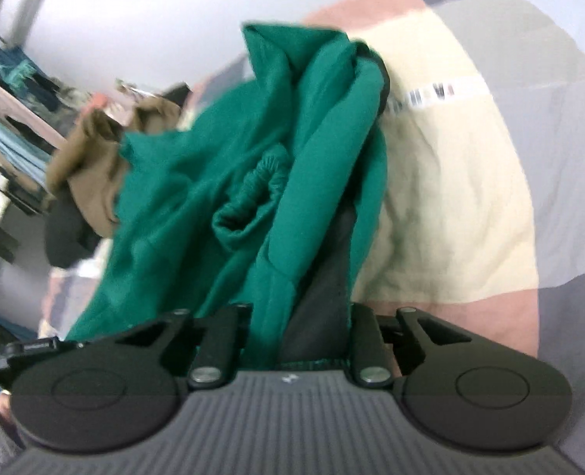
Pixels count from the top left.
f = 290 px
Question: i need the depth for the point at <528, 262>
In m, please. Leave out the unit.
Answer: 0.141

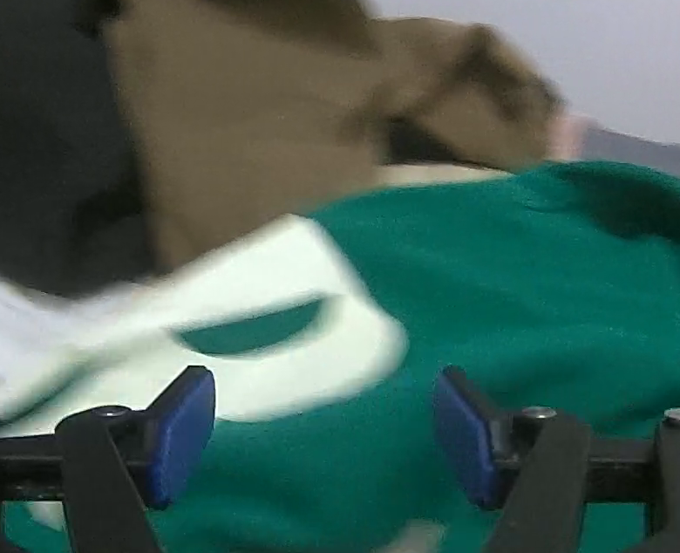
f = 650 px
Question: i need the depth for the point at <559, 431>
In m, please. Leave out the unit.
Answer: 0.098

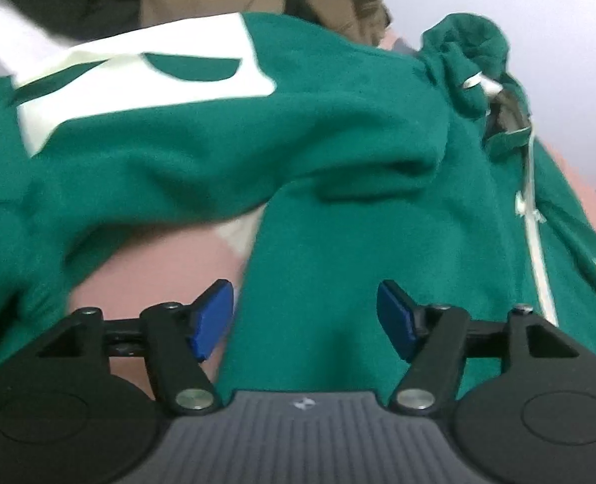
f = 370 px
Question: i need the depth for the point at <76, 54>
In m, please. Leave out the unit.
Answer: 0.192

